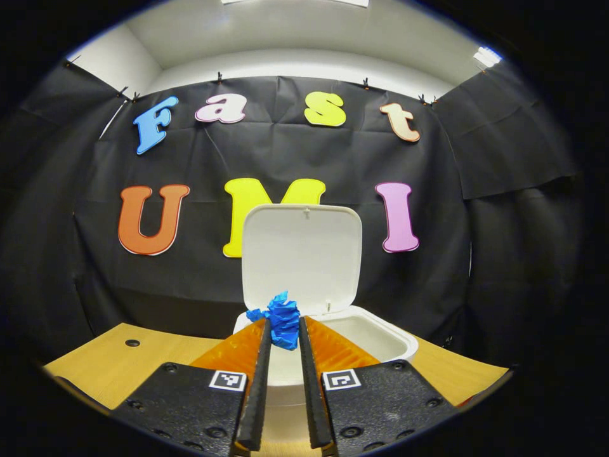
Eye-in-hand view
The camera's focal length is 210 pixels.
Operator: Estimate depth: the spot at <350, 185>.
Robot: 72cm
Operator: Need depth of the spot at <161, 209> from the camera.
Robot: 57cm
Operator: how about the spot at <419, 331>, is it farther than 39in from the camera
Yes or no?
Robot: No
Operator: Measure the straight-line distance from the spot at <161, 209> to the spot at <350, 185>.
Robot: 68cm
